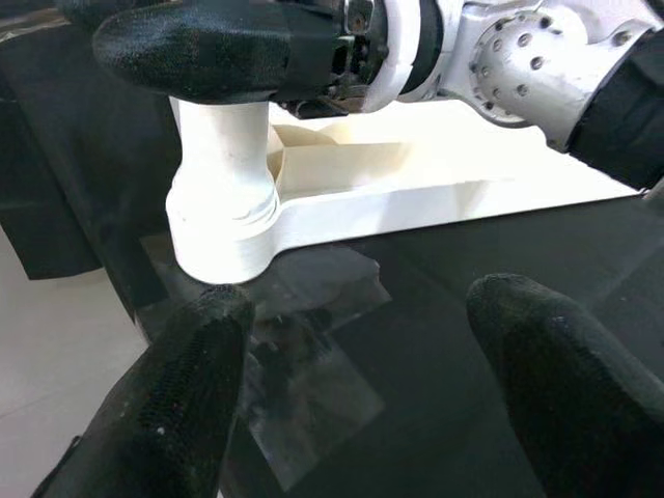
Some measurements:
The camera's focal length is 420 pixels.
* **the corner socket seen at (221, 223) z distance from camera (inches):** 8
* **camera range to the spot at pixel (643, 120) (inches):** 6
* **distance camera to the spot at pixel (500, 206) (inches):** 12
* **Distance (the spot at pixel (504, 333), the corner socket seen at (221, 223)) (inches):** 6
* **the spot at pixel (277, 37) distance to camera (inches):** 4
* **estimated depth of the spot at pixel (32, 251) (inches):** 30
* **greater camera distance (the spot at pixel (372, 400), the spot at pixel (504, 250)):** spot at pixel (504, 250)
